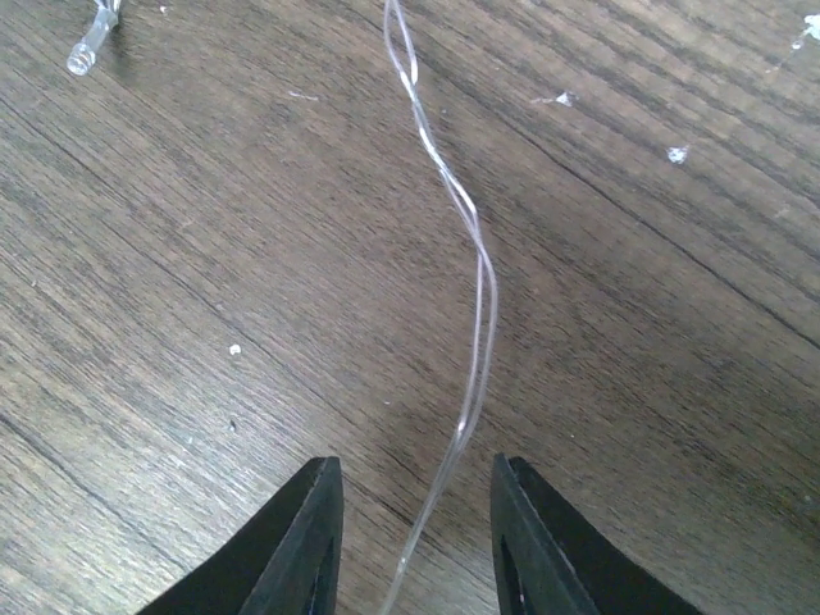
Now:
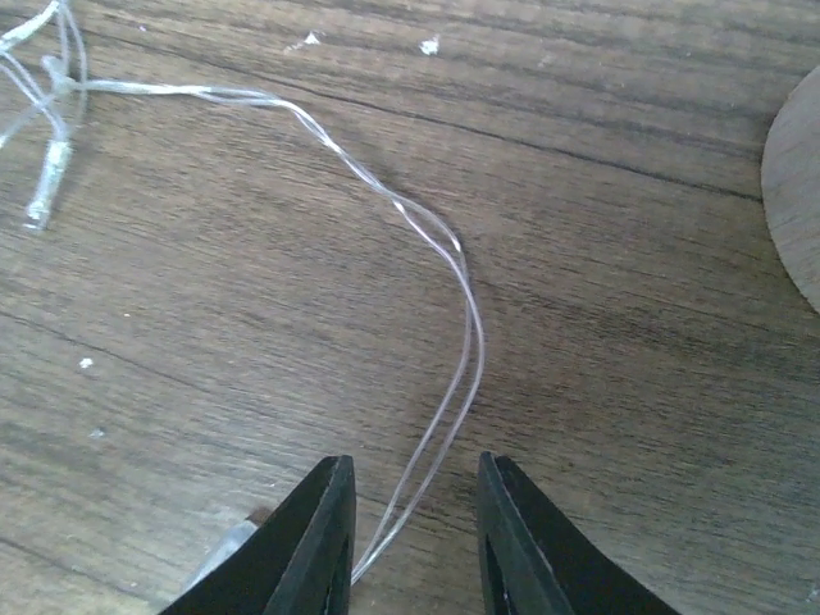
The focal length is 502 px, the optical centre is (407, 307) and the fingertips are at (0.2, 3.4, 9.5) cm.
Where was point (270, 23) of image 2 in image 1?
[527, 65]
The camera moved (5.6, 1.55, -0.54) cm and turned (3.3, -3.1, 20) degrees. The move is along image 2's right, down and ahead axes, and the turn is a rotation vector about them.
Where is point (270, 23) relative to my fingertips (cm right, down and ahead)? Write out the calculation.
Same point in image 1: (527, 65)
Lens distortion: small
With the camera's turn undone = (527, 65) rotated by (-3.3, 3.1, -20) degrees = (468, 67)
Parallax in x = 468 − 270 = 198 px
Pixels from centre = 468 − 407 = 61 px
Depth = (focal length × move right − pixels from centre × move ahead) / parallax = (502 × 5.6 − 61 × (-0.54)) / 198 = (2811.2 − (-32.94)) / 198 = 2844.14 / 198 = 14.4 cm
Right of the camera = (x − centre x) × depth / focal length = (270 − 407) × 14.4 / 502 = -3.9 cm
Down from the camera = (y − centre y) × depth / focal length = (23 − 307) × 14.4 / 502 = -8.1 cm
Offset = (right, down, depth) − fingertips = (-3.9, -8.1, 14.4) − (0.2, 3.4, 9.5) = (-4.1, -11.5, 4.9) cm
Between the fingers? no
